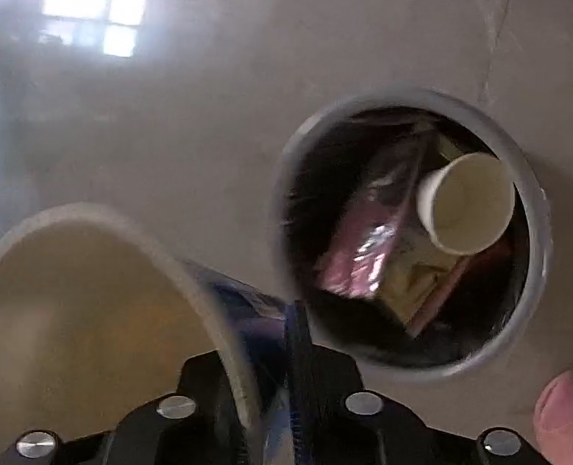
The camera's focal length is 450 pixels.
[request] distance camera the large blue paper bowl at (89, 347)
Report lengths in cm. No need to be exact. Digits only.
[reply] 14
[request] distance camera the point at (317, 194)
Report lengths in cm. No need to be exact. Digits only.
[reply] 39
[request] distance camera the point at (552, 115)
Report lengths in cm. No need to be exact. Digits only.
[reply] 44
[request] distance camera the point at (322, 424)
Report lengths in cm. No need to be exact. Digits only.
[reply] 8
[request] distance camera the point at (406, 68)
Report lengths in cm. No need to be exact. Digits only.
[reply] 53
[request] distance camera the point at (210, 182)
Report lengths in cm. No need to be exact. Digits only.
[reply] 78
